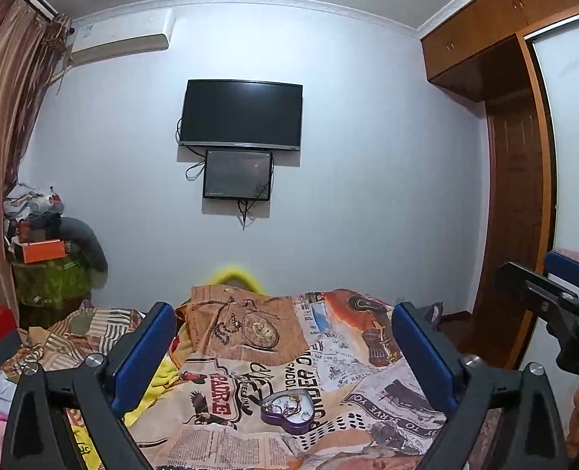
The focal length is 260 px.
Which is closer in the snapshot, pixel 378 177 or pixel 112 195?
pixel 112 195

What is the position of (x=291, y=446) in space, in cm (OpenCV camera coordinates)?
(0.5, 34.8, 33.0)

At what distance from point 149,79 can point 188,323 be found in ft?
5.217

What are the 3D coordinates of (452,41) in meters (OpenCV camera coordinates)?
(1.192, -1.382, 1.236)

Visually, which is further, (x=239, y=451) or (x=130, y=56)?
(x=130, y=56)

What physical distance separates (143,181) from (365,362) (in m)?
1.543

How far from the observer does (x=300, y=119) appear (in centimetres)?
149.3

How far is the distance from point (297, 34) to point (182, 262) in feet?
5.730

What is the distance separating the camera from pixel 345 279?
1749 mm

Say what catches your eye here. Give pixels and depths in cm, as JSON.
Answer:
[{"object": "heart-shaped jewelry tin", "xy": [288, 410], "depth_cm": 40.3}, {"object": "television", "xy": [241, 113], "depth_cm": 142.8}, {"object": "bed cover", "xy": [239, 447], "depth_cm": 31.3}]

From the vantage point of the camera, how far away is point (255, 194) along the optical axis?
1.503 meters

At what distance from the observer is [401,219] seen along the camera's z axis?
1.764 meters

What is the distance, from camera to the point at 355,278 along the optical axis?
1761mm

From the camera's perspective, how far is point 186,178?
1.497 metres

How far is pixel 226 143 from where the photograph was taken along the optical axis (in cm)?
143.5

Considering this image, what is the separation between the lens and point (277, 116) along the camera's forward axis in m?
1.467

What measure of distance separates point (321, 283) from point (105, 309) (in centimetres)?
129.8

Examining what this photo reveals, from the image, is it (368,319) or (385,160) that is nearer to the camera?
(368,319)
